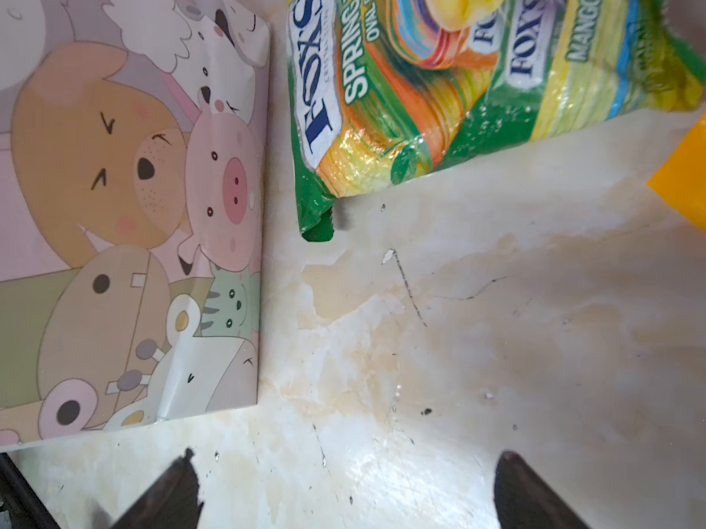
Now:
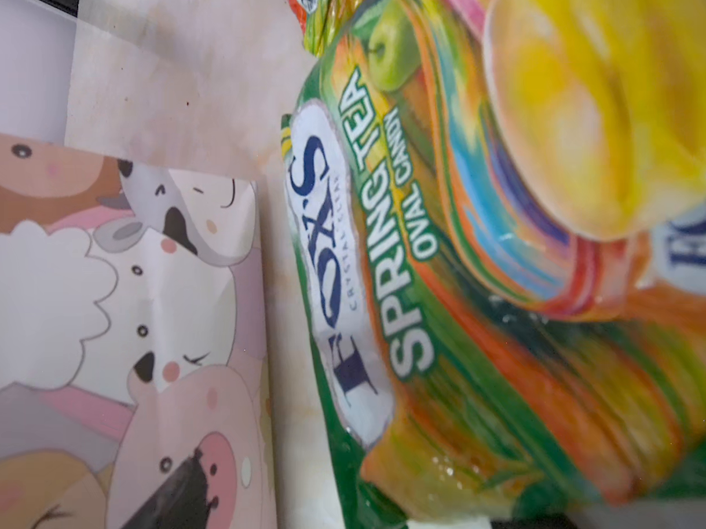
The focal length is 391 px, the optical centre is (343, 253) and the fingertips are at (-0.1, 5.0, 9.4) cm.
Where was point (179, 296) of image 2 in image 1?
[225, 65]
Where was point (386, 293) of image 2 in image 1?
[347, 63]
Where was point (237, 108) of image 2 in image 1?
out of view
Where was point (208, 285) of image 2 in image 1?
[241, 69]
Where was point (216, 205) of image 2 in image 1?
[244, 26]
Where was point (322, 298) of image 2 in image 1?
[304, 90]
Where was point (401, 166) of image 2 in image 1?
out of view
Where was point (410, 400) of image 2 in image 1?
[351, 114]
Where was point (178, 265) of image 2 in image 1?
[224, 46]
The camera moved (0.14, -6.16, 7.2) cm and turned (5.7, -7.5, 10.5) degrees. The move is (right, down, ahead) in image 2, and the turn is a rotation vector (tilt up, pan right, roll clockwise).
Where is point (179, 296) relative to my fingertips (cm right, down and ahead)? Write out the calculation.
Match in image 1: (225, 65)
Lens distortion: small, but non-square pixels can throw off triangulation
Estimated depth ≈ 12.6 cm
Right of the camera = (x - centre x) · depth / focal length = (179 - 343) · 12.6 / 391 = -5.3 cm
Down from the camera = (y - centre y) · depth / focal length = (296 - 253) · 12.6 / 391 = 1.4 cm
Offset = (right, down, depth) - fingertips = (-5.3, 1.4, 12.6) - (-0.1, 5.0, 9.4) = (-5.2, -3.6, 3.2) cm
Between the fingers? no
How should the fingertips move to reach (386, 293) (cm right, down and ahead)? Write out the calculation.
Match in image 1: (347, 63)
Lens distortion: small, but non-square pixels can throw off triangulation
Estimated depth ≈ 8.3 cm
Right of the camera = (x - centre x) · depth / focal length = (386 - 343) · 8.3 / 391 = 0.9 cm
Down from the camera = (y - centre y) · depth / focal length = (293 - 253) · 8.3 / 391 = 0.8 cm
Offset = (right, down, depth) - fingertips = (0.9, 0.8, 8.3) - (-0.1, 5.0, 9.4) = (1.0, -4.2, -1.1) cm
Between the fingers? no
